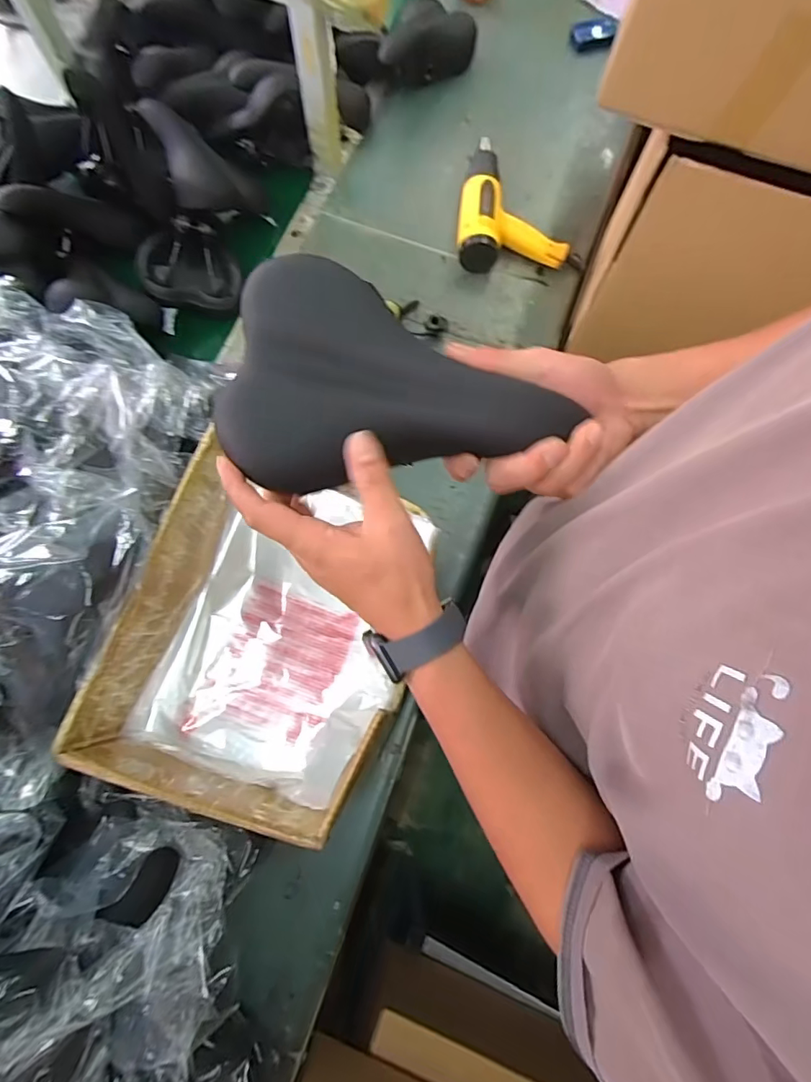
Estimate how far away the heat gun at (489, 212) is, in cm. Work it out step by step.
Edges: (474, 153), (561, 268)
Physical size: about 26.5 cm
Apparent size = sqrt((561 - 474)^2 + (268 - 153)^2) = 144 px
Focal length: about 510 px
Depth = focal length * physical size / apparent size = 510 * 26.5 / 144 = 93.9 cm
